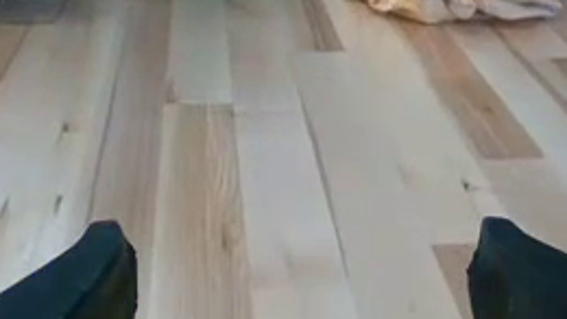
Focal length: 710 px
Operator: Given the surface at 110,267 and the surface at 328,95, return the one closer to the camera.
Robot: the surface at 110,267
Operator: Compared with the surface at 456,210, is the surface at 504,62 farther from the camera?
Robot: yes
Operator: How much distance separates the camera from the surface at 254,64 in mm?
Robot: 514mm
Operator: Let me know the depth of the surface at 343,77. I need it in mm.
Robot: 503mm
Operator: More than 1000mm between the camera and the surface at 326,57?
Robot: no
